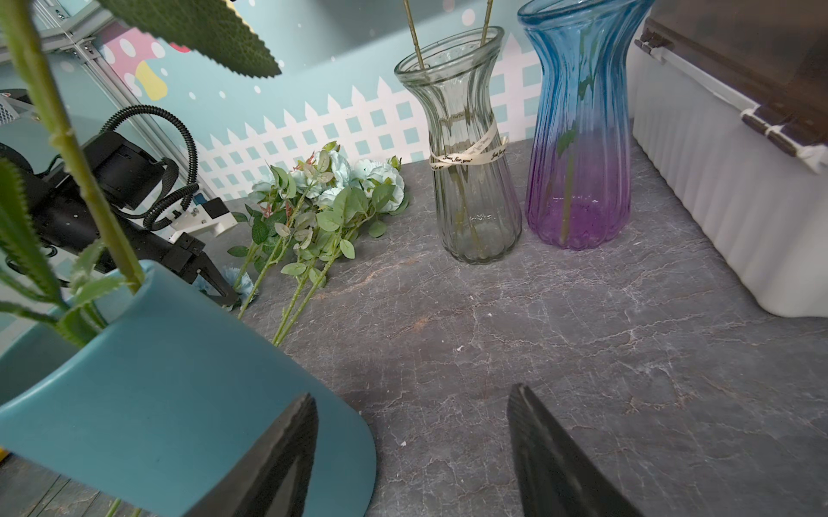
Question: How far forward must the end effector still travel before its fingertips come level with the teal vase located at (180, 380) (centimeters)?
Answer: 2.0 centimeters more.

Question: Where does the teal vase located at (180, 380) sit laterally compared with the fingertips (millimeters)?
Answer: My estimate is 94 millimeters to the left.

